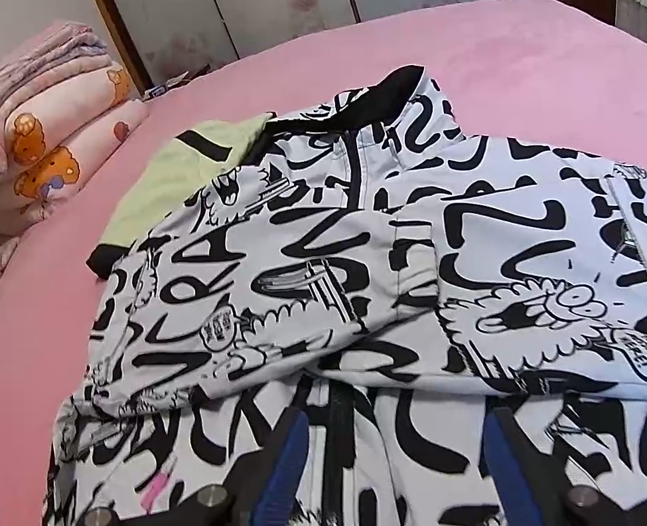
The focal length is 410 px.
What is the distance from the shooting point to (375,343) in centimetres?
28.5

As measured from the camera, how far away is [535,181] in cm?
37.0

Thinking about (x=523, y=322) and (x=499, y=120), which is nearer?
(x=523, y=322)

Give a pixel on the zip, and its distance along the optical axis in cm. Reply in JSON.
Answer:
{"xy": [338, 518], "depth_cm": 19.7}

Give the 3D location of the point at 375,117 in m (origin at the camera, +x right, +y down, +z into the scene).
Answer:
(0.064, -0.196, 0.523)

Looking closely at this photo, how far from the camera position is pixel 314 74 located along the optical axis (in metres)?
0.904

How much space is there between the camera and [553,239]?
301 millimetres

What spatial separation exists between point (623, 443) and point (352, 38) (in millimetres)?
1218

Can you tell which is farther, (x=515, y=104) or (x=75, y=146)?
(x=75, y=146)

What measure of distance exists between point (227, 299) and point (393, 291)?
0.525 ft

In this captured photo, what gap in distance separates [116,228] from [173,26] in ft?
6.810

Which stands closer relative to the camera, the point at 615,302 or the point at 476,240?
the point at 615,302

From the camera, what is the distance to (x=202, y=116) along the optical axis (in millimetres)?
1005

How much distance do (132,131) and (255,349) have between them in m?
1.310

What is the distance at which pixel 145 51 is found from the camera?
84.72 inches

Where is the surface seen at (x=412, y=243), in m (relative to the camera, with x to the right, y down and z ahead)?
(0.073, -0.017, 0.332)

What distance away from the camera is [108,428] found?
1.126ft

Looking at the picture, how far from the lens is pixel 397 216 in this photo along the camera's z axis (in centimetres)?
38.7
